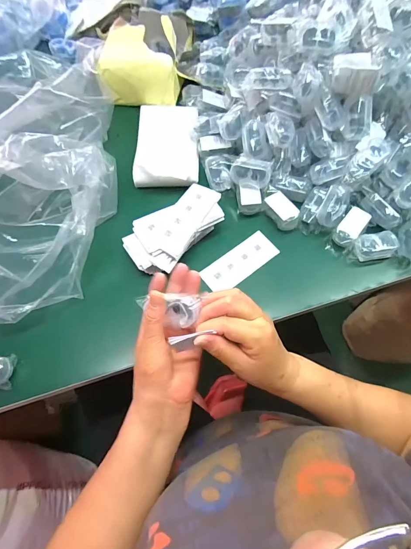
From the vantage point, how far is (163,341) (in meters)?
0.35

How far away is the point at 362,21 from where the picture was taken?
1.623 ft

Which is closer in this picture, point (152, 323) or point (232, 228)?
point (152, 323)

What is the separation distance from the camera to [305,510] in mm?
245

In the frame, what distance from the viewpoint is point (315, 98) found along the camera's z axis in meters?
0.50

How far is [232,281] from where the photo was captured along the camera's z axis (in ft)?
1.62

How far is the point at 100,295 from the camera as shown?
76.5 centimetres

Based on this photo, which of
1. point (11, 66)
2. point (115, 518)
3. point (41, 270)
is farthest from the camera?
point (11, 66)

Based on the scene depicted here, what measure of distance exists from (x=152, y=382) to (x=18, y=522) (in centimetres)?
66.2

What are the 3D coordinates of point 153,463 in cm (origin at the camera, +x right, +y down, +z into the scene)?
(-5.8, 21.2, 34.3)

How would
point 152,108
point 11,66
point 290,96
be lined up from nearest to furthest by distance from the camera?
1. point 290,96
2. point 152,108
3. point 11,66

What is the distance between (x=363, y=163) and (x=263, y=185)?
15.2cm

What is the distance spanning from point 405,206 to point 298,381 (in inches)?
13.53

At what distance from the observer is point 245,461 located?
1.035ft

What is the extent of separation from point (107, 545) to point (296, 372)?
268mm

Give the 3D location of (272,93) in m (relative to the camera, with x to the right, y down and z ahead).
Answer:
(0.110, -0.291, 0.534)

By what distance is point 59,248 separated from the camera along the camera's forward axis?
1.603 feet

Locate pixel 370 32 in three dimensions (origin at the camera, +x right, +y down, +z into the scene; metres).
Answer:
(0.248, -0.358, 0.490)

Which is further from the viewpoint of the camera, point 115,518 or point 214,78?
point 214,78

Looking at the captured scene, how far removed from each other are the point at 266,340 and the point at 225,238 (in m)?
0.24

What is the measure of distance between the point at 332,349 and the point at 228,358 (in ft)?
3.45

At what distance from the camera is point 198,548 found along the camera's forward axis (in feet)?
0.77
